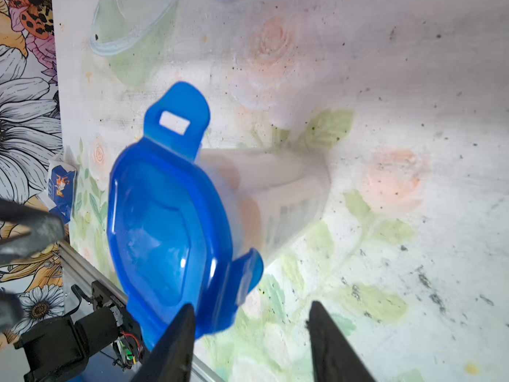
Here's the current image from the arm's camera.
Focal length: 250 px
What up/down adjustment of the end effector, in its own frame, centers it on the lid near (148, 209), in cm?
up 2.2
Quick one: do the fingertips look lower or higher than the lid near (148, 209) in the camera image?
lower
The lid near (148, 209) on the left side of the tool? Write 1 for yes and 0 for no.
1
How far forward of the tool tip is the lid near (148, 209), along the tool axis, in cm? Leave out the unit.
3.3
